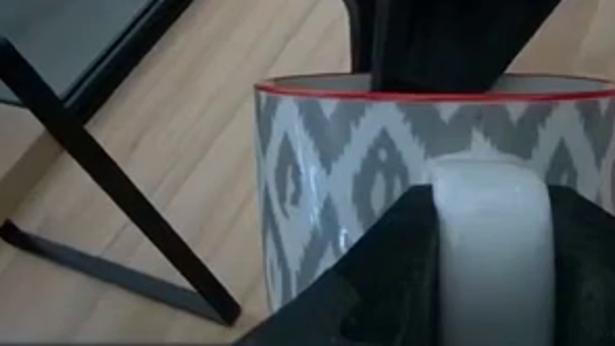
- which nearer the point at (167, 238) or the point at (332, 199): The point at (332, 199)
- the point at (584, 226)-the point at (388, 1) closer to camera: The point at (584, 226)
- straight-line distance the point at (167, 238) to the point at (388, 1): 18.7 cm
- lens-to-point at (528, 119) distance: 10.7 cm
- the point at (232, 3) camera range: 54.9 cm
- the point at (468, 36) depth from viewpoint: 17.1 cm
